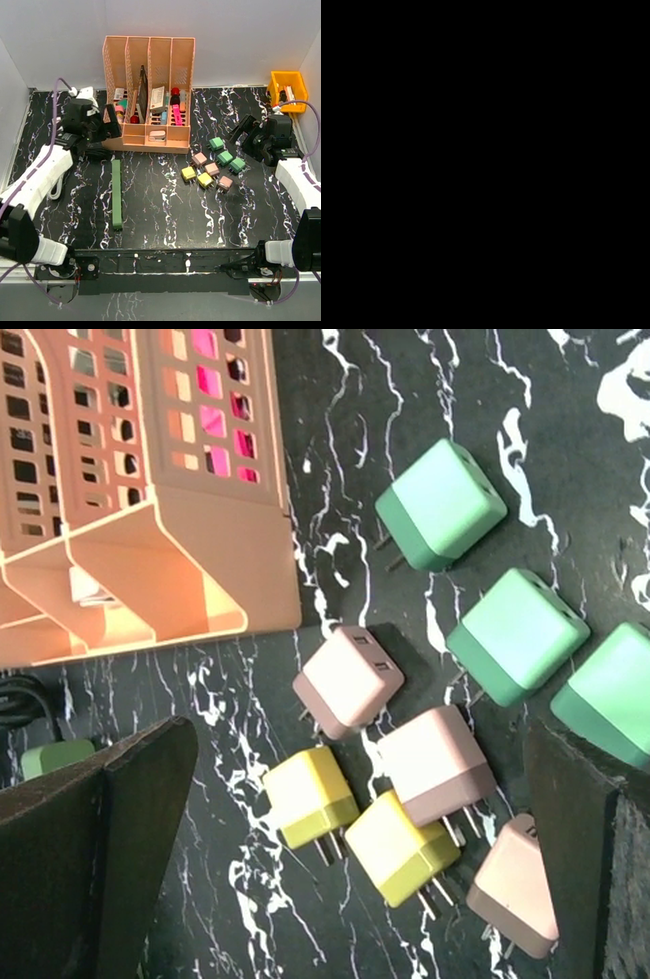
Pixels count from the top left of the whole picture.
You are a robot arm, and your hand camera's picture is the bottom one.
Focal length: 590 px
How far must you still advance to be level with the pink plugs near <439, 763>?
2.1 in.
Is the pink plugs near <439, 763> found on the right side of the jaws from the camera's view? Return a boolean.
True
